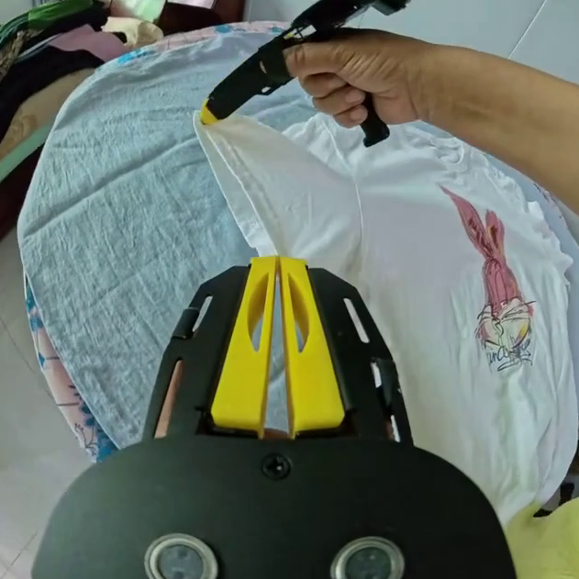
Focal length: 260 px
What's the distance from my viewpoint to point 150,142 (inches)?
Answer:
13 in
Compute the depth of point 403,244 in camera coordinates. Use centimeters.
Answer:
37 cm
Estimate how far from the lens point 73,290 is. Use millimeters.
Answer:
237 mm
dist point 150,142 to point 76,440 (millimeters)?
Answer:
421 mm
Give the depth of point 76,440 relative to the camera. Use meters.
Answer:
0.19 m
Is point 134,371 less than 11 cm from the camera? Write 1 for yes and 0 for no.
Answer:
0
